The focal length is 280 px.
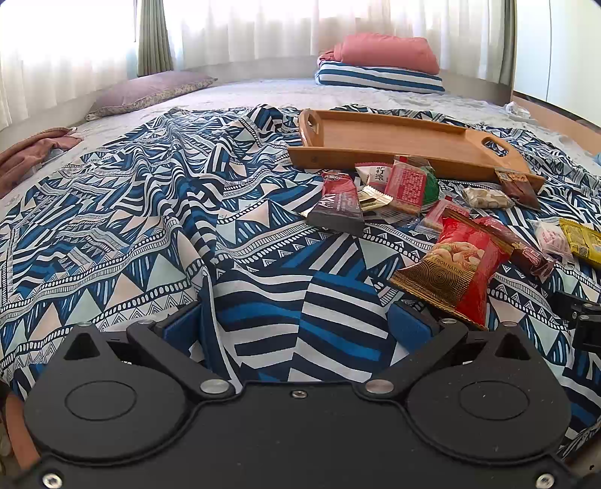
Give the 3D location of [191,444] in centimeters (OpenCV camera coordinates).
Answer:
(-2.1, 4.0, 4.0)

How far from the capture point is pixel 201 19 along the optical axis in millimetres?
1268

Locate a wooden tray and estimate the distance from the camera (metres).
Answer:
(394, 135), 0.438 metres

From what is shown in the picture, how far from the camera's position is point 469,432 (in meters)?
0.038

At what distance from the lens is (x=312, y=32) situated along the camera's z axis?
1.324 metres

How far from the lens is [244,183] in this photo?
292mm

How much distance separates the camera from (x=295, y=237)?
21.1cm

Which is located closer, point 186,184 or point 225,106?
point 186,184

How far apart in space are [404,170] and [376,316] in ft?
0.547

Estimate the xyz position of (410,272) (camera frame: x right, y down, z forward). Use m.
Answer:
(0.065, 0.020, 0.154)

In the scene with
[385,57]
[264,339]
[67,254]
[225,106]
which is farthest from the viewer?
[385,57]

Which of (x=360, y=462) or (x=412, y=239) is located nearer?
(x=360, y=462)

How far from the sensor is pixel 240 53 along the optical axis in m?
1.425

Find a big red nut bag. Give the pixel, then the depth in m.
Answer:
[455,269], 0.140 m

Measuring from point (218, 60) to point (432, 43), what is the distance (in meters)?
1.332

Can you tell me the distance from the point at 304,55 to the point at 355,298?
66.04 inches

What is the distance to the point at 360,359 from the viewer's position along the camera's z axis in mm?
129

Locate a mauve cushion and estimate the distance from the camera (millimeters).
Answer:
(150, 92), 1066 millimeters

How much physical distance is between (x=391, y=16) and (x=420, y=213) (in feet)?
5.577

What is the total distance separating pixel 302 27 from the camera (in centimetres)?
131.7
